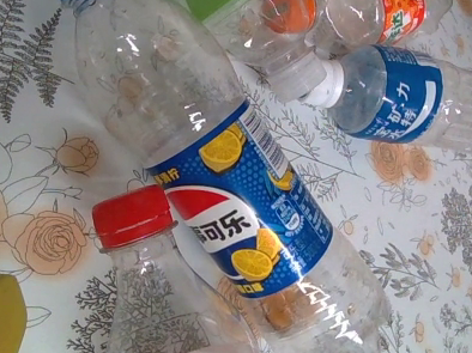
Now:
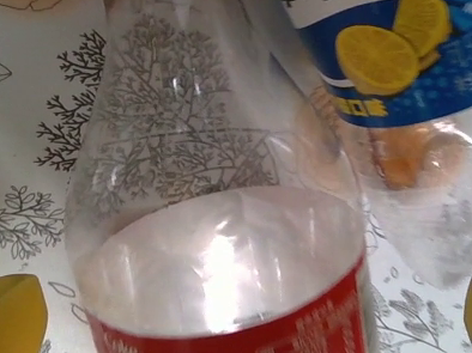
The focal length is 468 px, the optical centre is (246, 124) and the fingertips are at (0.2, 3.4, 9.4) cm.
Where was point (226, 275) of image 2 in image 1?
out of view
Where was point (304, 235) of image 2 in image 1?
out of view
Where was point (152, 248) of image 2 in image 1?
out of view
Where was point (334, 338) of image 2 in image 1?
out of view
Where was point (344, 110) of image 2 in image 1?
[242, 291]
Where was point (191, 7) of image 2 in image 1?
[157, 264]
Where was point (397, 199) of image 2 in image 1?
[281, 335]
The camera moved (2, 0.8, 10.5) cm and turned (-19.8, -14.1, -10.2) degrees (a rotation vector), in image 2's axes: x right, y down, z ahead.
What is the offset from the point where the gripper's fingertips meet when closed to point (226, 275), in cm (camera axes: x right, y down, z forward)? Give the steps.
Same point in image 1: out of view, so can't triangulate
Depth by eye ≈ 7.5 cm
Right of the camera = (x - centre x) * depth / focal length = (226 - 246) * 7.5 / 468 = -0.3 cm
Down from the camera = (y - centre y) * depth / focal length = (275 - 124) * 7.5 / 468 = 2.4 cm
Offset = (right, down, depth) - fingertips = (-0.3, 2.4, 7.5) - (0.2, 3.4, 9.4) = (-0.5, -1.0, -1.9) cm
Between the fingers? maybe
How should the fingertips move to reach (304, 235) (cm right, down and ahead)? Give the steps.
Same point in image 1: out of view, so can't triangulate
Depth by eye ≈ 8.1 cm
Right of the camera = (x - centre x) * depth / focal length = (304 - 246) * 8.1 / 468 = 1.0 cm
Down from the camera = (y - centre y) * depth / focal length = (235 - 124) * 8.1 / 468 = 1.9 cm
Offset = (right, down, depth) - fingertips = (1.0, 1.9, 8.1) - (0.2, 3.4, 9.4) = (0.8, -1.5, -1.3) cm
Between the fingers? no
